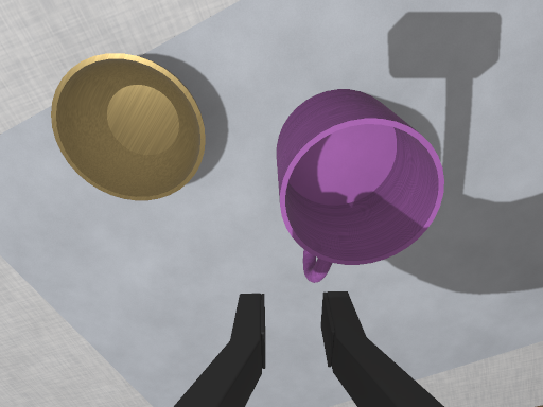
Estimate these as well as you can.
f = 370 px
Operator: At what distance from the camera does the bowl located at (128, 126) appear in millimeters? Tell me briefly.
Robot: Approximately 261 mm.
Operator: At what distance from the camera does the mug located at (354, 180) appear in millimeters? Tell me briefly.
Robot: Approximately 283 mm.
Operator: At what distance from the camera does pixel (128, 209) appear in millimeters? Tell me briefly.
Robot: Approximately 296 mm.
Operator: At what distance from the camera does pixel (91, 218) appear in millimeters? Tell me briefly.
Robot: Approximately 299 mm.
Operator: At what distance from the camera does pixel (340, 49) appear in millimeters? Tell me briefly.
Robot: Approximately 243 mm.
